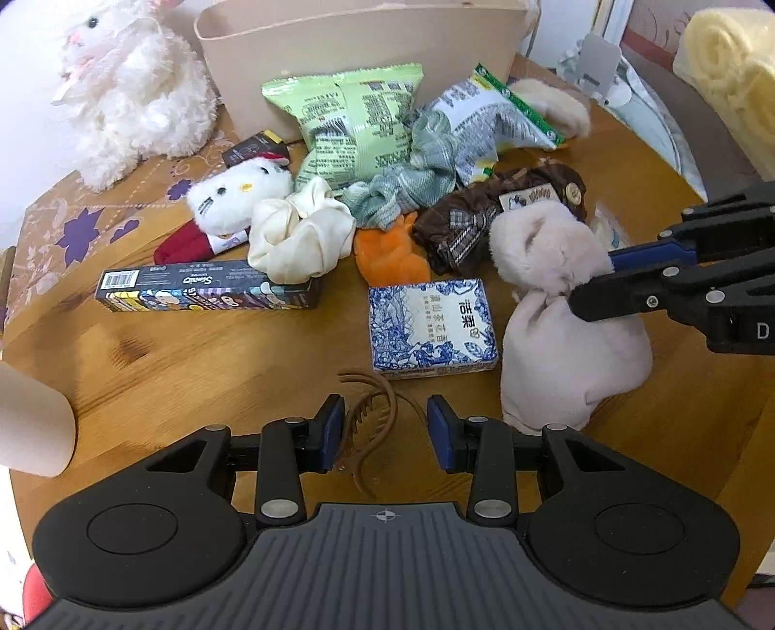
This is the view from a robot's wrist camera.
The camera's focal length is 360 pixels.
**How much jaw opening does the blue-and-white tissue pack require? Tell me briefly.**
roughly 6.3 centimeters

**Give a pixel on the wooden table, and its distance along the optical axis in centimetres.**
x=194, y=349, 20.0 centimeters

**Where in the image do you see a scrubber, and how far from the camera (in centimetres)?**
I can't spot any scrubber.

